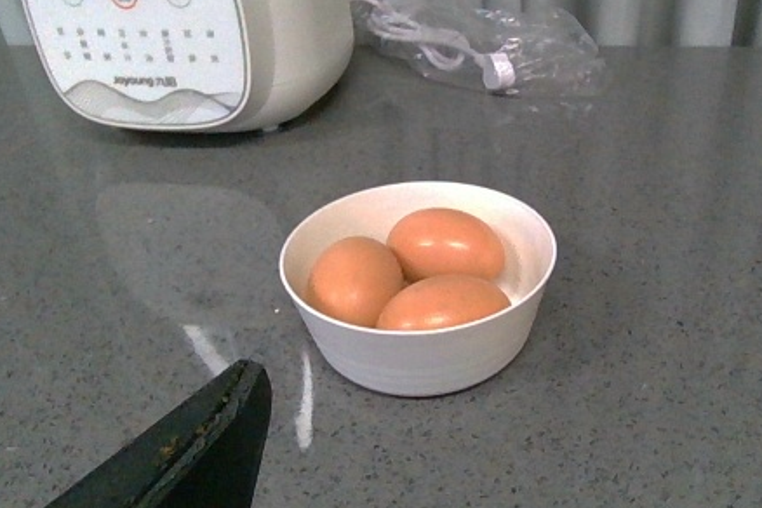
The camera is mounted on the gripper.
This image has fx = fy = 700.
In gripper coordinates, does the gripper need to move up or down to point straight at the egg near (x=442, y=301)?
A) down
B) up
A)
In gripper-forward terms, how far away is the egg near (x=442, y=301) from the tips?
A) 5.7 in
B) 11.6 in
A)
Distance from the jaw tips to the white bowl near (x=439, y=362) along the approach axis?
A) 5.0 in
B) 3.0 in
A)
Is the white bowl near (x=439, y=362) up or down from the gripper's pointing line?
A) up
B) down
B)
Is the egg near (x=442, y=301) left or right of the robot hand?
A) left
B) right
A)
